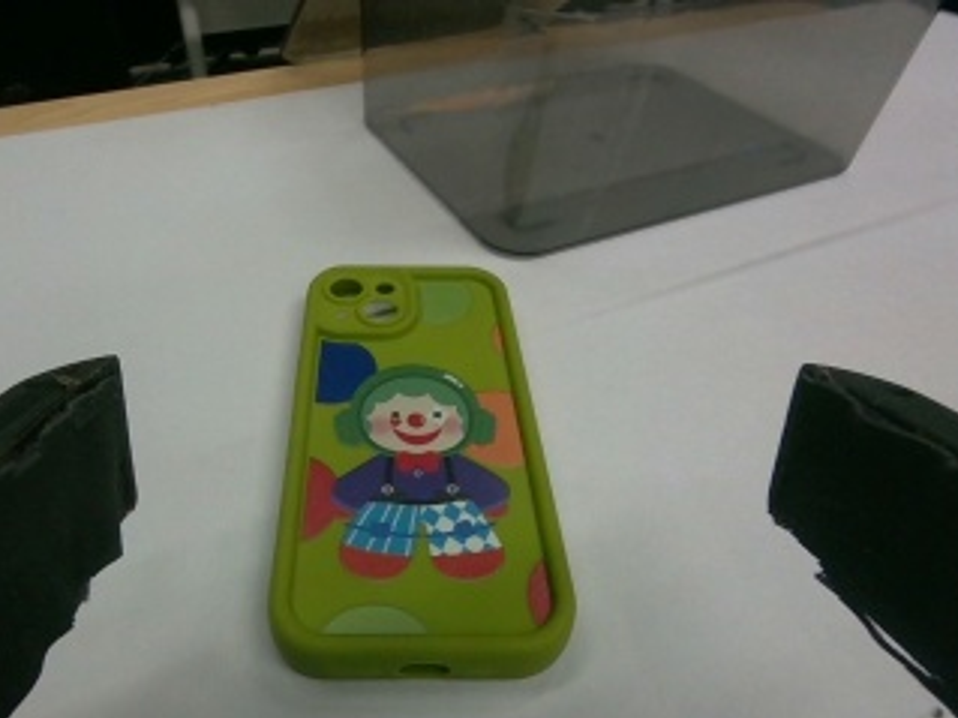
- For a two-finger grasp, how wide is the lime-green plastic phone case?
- roughly 7 centimetres
